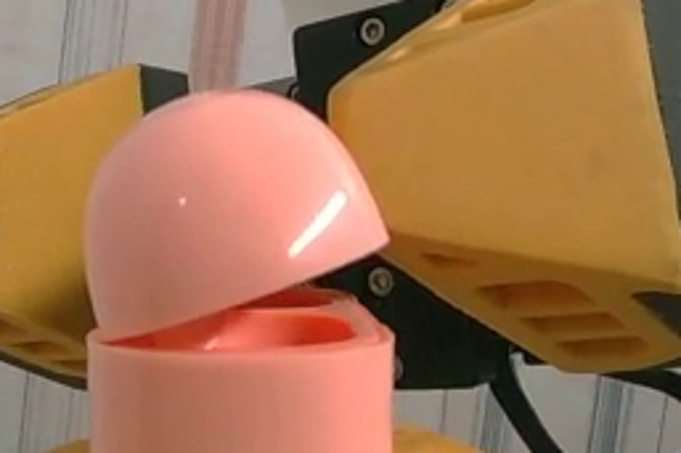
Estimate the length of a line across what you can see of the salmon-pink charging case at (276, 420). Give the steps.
True size ≈ 1.9 cm
Opposite edges: (94, 424), (391, 418)
Apparent size = √((391 - 94)² + (424 - 418)²) = 297 px
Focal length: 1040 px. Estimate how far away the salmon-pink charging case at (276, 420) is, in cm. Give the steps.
Depth = focal length × true size / apparent size = 1040 × 1.9 / 297 = 6.7 cm
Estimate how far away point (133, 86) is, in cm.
18.7
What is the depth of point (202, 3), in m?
0.76
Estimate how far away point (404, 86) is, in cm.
10.4
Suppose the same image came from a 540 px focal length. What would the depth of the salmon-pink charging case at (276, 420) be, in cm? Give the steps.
Depth = focal length × true size / apparent size = 540 × 1.9 / 297 = 3.5 cm
